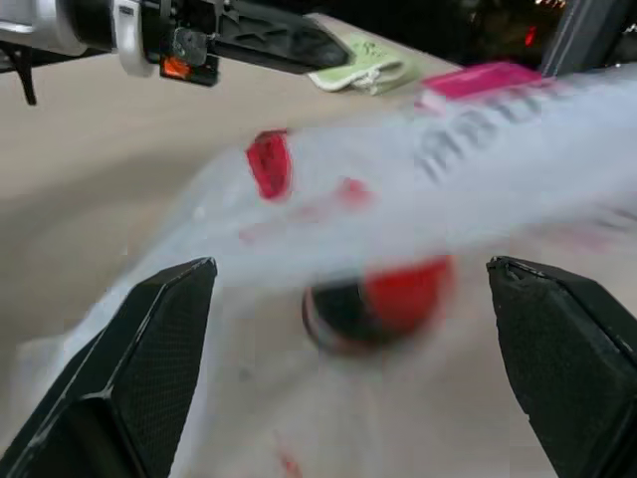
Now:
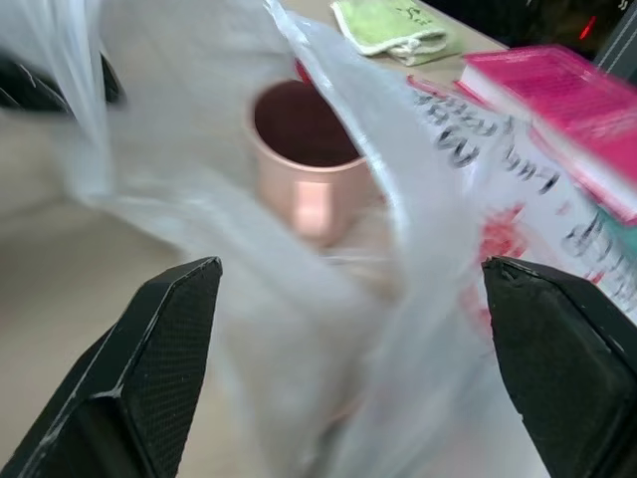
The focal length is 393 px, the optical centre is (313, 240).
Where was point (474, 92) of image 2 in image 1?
[435, 111]
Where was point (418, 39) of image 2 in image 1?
[377, 70]
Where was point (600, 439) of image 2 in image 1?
on the gripper
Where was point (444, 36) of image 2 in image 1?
[401, 65]
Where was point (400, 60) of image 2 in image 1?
[364, 90]
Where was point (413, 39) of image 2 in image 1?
[373, 71]
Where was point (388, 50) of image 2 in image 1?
[351, 83]
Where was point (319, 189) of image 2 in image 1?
moved
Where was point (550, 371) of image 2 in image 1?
on the gripper
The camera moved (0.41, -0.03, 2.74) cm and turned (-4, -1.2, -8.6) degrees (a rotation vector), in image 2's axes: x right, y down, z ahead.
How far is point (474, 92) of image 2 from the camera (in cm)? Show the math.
In image 1: (435, 111)
Lens distortion: small
Corrected for the turn = (435, 111) rotated by (4, 1.2, 8.6) degrees = (468, 100)
Parallax in y = 100 - 92 = 8 px, too small to triangulate
Estimated depth ≈ 39.8 cm
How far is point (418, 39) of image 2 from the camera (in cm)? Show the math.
In image 1: (377, 70)
Lens distortion: small
Corrected for the turn = (377, 70) rotated by (4, 1.2, 8.6) degrees = (415, 48)
Parallax in y = 48 - 39 = 9 px, too small to triangulate
Estimated depth ≈ 46.5 cm
